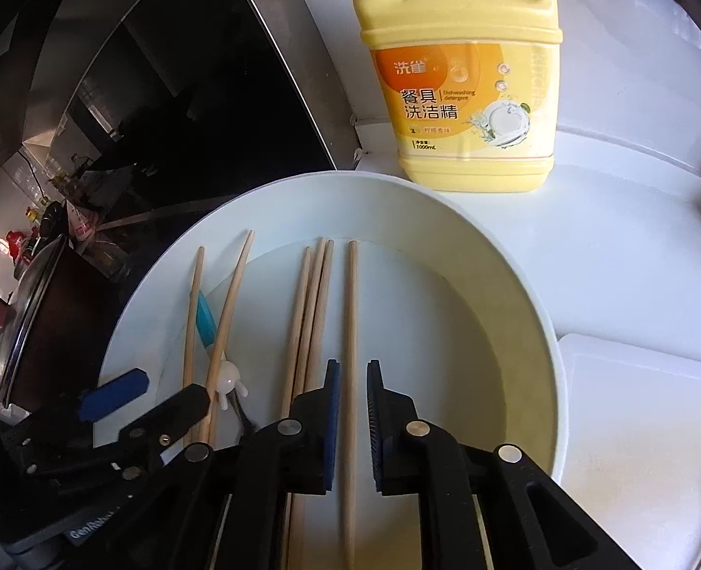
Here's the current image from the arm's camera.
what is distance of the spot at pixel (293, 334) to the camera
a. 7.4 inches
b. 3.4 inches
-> a
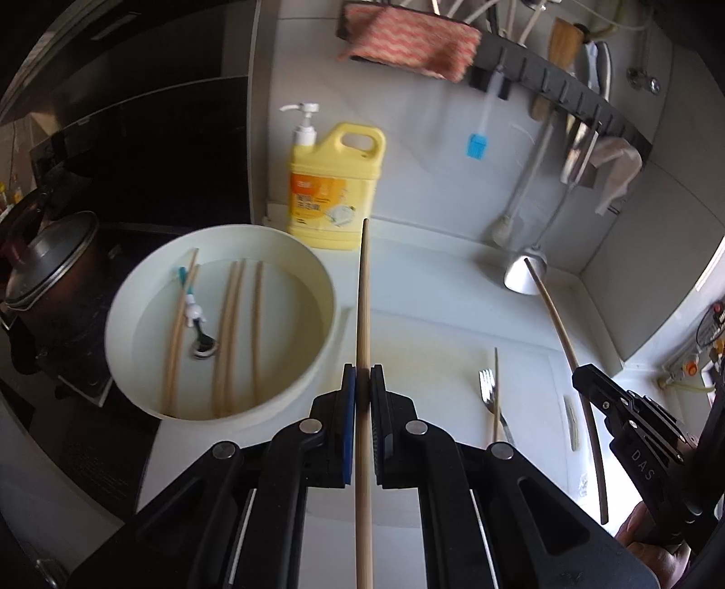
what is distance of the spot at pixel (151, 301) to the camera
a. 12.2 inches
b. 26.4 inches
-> a
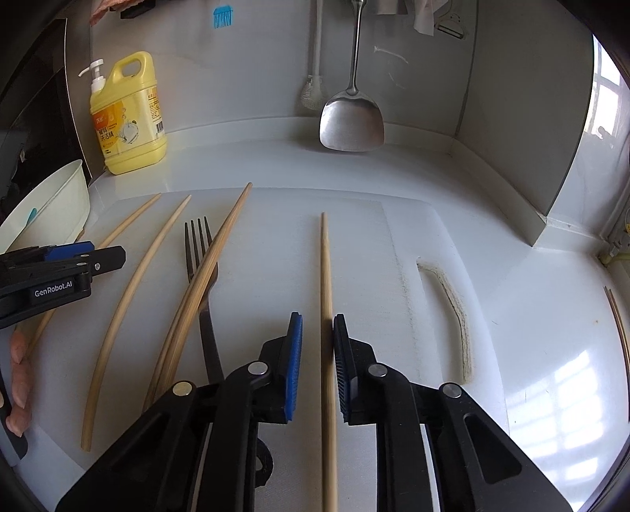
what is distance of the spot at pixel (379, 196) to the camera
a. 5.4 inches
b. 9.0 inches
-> b
